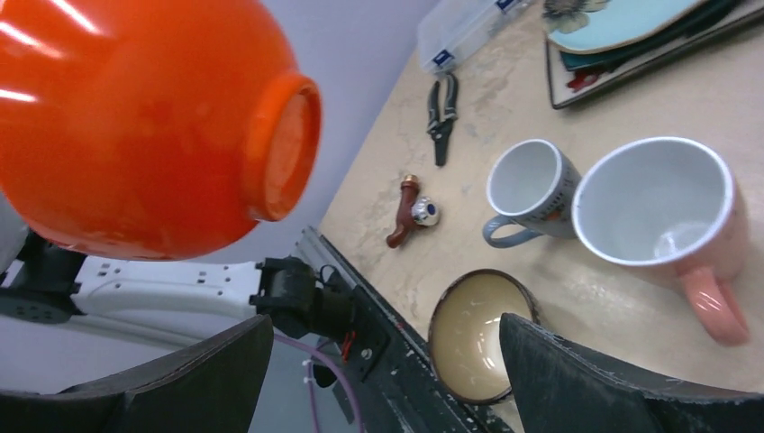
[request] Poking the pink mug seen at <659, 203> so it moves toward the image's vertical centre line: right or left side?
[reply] right
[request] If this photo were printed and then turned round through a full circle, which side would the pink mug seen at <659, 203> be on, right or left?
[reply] right
